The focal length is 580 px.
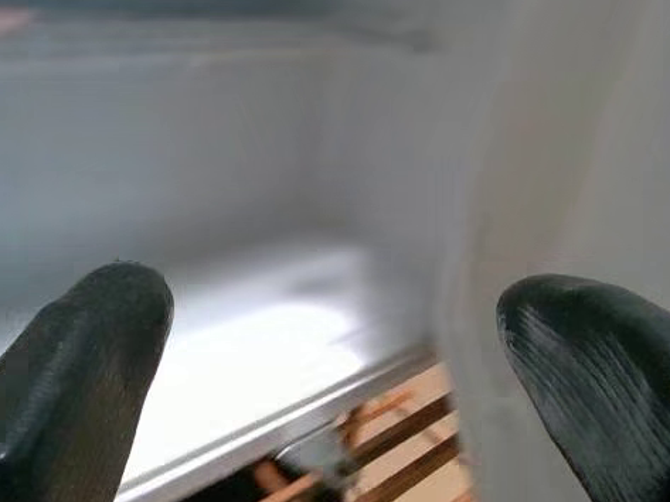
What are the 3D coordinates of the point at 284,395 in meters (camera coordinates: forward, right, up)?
(0.353, -0.031, -0.088)

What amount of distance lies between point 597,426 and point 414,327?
35.1cm

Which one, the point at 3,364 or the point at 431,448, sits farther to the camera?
the point at 431,448

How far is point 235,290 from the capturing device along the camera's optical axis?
43.1cm

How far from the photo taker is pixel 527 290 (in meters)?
0.098

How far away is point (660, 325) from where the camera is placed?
0.073 m

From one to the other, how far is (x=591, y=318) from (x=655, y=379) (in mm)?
14

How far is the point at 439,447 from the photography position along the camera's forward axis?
1.269 ft

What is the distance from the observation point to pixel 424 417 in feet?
1.329

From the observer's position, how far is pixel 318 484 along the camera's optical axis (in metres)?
0.347

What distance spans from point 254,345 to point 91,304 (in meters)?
0.316

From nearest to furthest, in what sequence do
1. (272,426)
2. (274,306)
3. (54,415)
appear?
(54,415)
(272,426)
(274,306)

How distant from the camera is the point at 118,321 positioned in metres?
0.077

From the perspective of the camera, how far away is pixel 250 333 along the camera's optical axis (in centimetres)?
39.5

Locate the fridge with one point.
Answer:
(201,184)

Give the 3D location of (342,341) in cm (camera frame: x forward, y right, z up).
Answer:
(40.3, 0.4, -6.3)

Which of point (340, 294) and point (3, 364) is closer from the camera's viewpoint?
point (3, 364)
